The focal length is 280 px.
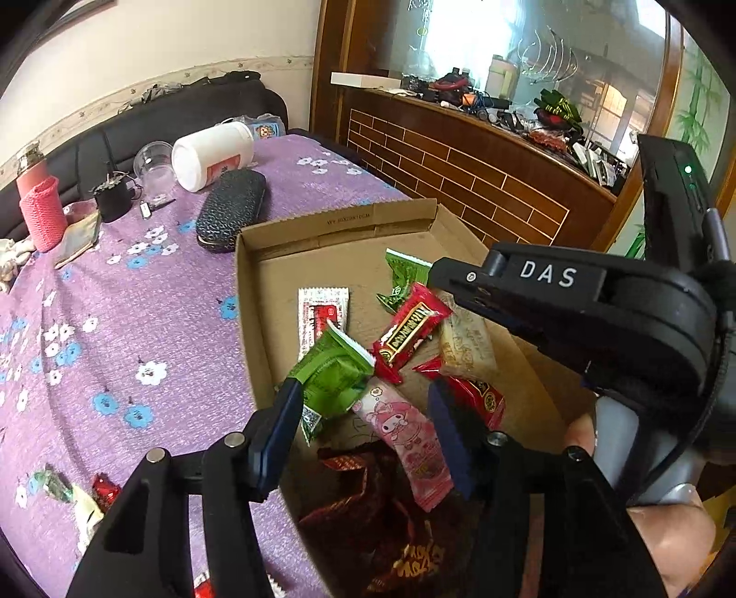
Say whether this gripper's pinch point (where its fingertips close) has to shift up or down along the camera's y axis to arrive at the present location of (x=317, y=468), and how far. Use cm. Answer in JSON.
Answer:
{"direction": "down", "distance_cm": 5.5}

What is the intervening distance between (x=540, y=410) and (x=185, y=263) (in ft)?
1.132

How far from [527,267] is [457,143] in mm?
849

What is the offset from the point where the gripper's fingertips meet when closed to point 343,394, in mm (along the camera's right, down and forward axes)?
(-12, 12, 21)

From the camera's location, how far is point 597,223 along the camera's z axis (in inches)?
21.30

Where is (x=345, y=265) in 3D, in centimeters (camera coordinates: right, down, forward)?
(-1.9, -4.1, 25.5)

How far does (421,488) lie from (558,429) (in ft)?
0.462

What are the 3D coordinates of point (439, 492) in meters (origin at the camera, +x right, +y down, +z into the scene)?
(0.033, 0.082, 0.106)

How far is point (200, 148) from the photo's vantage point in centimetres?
28.1

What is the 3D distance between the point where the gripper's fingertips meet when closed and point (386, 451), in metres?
0.039

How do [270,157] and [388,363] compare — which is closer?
[388,363]

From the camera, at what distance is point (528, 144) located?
571 mm

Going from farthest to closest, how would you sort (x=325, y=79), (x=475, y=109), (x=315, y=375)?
(x=325, y=79), (x=475, y=109), (x=315, y=375)

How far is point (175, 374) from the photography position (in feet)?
0.549

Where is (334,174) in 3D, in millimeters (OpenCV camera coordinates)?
(-47, -197, 378)

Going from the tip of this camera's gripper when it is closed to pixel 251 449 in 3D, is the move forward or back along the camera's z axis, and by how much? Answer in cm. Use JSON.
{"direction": "back", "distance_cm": 5.9}

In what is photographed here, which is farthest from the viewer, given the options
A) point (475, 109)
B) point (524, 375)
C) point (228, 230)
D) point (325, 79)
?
point (325, 79)

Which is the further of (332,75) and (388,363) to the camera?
(332,75)

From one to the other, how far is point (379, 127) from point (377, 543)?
1174mm

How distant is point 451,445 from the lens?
80mm

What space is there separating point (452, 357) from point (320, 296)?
0.110 metres

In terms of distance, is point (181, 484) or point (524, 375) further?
point (524, 375)

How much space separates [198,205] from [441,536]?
0.416 meters

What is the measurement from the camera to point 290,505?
0.104m

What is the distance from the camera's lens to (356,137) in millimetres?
1078

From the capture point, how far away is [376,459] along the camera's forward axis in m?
0.126

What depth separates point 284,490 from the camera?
109 millimetres
